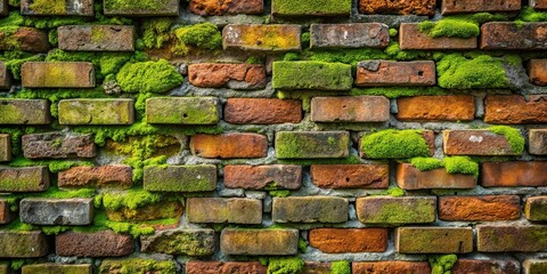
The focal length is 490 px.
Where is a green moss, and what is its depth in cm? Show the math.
Position in the image: (511, 137)
Opposite edges: (494, 126), (523, 147)
Span in pixels = √((523 − 494)² + (147 − 126)²) = 36 px
Real span ≈ 10.0 cm
Depth = focal length × real span ÷ span in pixels = 490 × 10.0 ÷ 36 = 136.1 cm
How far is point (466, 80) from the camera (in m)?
1.323
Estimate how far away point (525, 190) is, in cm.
135.8
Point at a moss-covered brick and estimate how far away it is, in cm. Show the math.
Position in the image: (311, 75)
Opposite edges: (274, 74), (352, 78)
Span in pixels = √((352 − 274)² + (78 − 74)²) = 78 px
Real span ≈ 21.3 cm
Depth = focal length × real span ÷ span in pixels = 490 × 21.3 ÷ 78 = 133.8 cm
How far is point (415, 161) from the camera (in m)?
1.341
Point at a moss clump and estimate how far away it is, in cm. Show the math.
Position in the image: (394, 144)
Opposite edges: (361, 145), (426, 144)
Span in pixels = √((426 − 361)² + (145 − 144)²) = 65 px
Real span ≈ 17.8 cm
Depth = focal length × real span ÷ span in pixels = 490 × 17.8 ÷ 65 = 134.2 cm
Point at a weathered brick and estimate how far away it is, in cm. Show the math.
Position in the image: (349, 240)
Opposite edges: (310, 240), (386, 240)
Span in pixels = 386 − 310 = 76 px
Real span ≈ 21.4 cm
Depth = focal length × real span ÷ span in pixels = 490 × 21.4 ÷ 76 = 138.0 cm
